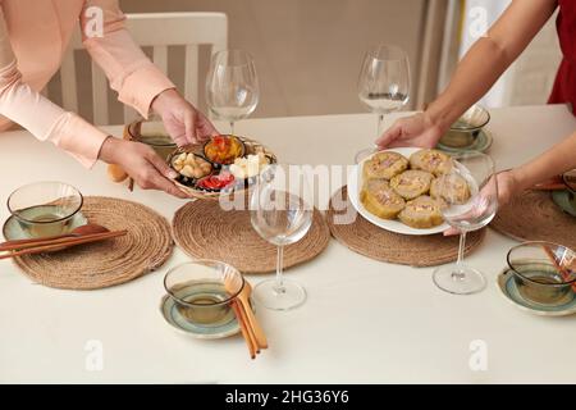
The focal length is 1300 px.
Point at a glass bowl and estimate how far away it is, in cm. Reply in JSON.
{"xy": [204, 291], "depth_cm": 225.5}
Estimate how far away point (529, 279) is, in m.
2.275
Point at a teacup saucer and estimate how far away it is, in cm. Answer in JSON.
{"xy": [195, 327], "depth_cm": 220.1}
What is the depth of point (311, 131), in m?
2.855
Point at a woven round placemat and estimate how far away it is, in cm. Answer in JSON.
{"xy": [106, 253], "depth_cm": 238.2}
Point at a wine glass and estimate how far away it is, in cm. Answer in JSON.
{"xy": [280, 228], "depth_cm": 222.3}
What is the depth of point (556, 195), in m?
2.601
